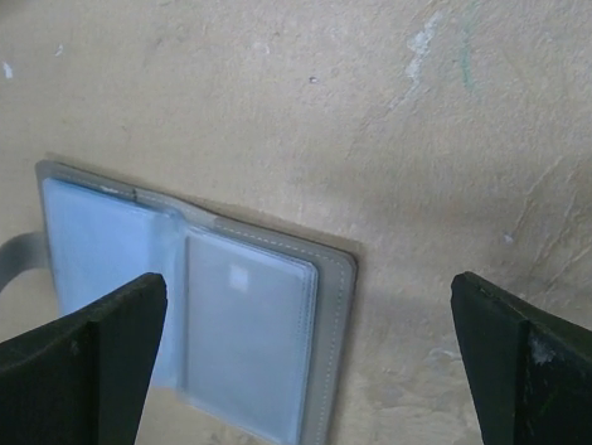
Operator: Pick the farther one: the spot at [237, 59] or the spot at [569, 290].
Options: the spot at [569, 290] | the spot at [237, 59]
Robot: the spot at [237, 59]
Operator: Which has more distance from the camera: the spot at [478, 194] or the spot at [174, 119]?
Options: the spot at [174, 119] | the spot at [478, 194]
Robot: the spot at [174, 119]
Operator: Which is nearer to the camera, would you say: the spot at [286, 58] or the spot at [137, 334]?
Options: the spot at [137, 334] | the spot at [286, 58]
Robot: the spot at [137, 334]
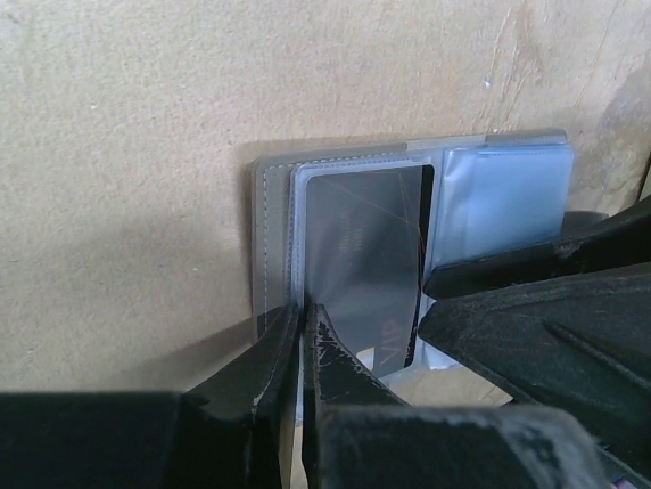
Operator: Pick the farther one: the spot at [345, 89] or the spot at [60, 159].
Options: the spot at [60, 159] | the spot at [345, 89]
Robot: the spot at [345, 89]
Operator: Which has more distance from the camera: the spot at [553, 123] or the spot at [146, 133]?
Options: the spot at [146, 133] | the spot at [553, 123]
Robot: the spot at [553, 123]
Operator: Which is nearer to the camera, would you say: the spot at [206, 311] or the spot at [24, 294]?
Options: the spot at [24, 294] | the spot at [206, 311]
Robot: the spot at [24, 294]
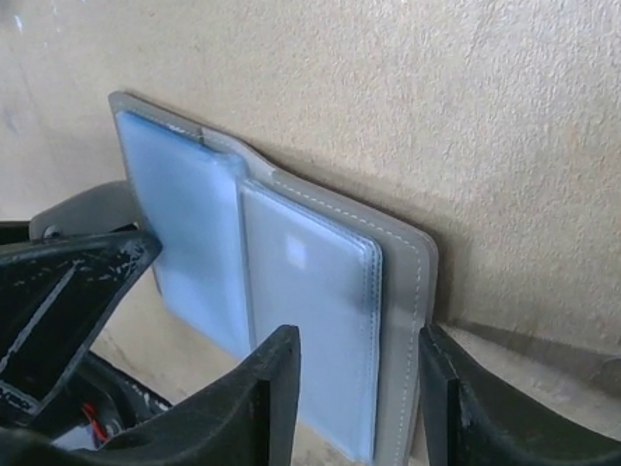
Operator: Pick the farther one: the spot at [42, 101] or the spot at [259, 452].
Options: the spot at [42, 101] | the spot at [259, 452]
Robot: the spot at [42, 101]
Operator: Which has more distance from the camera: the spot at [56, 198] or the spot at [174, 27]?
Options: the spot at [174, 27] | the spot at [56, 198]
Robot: the spot at [56, 198]
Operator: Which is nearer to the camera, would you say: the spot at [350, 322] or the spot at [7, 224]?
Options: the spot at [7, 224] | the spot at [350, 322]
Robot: the spot at [350, 322]
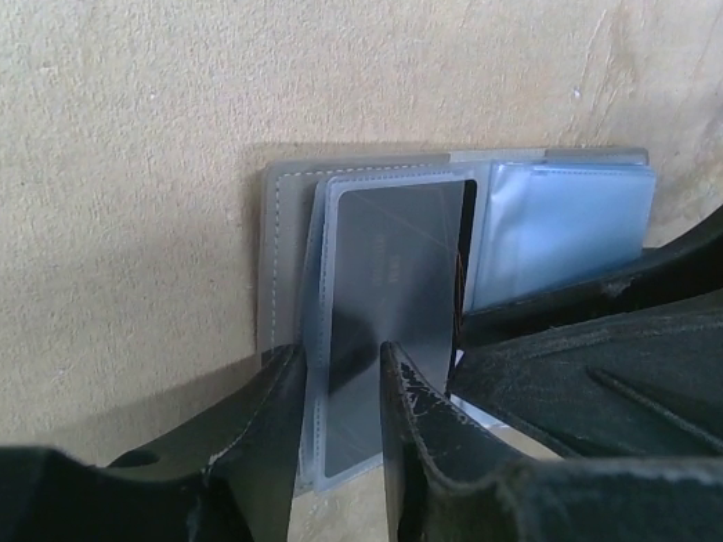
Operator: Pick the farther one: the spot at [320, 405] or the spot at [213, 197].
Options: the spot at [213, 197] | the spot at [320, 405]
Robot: the spot at [320, 405]
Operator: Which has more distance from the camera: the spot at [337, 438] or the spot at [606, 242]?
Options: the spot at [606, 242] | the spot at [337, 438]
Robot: the spot at [606, 242]
